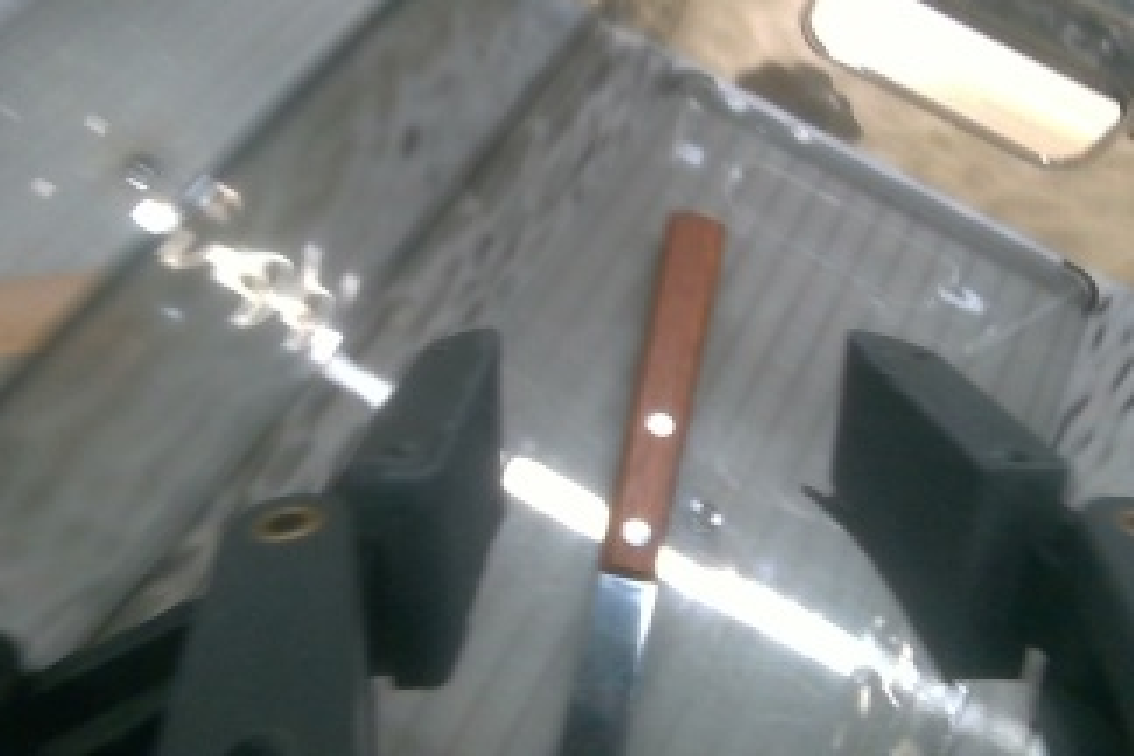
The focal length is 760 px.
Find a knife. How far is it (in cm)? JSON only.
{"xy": [687, 278], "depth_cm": 20.5}
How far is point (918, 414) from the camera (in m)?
0.08
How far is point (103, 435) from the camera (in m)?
0.14
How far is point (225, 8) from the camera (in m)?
0.24
